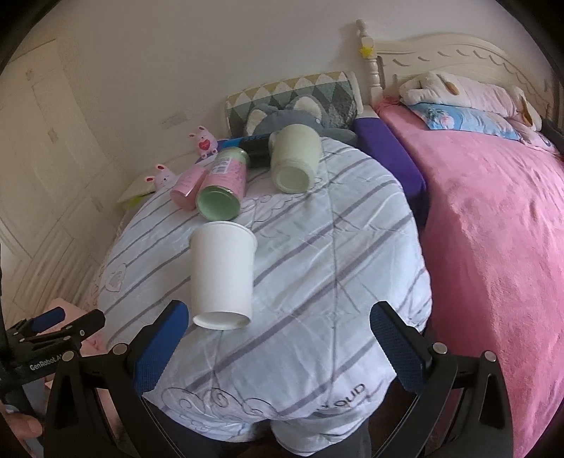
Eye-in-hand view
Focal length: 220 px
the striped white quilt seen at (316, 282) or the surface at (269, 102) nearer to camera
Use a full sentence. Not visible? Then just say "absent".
For the striped white quilt seen at (316, 282) versus the surface at (269, 102), closer to the camera is the striped white quilt seen at (316, 282).
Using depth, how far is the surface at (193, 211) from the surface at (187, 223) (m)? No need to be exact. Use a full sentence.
The actual distance between the surface at (193, 211) and the surface at (187, 223) is close to 0.03 m.
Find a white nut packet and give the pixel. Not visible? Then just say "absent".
absent
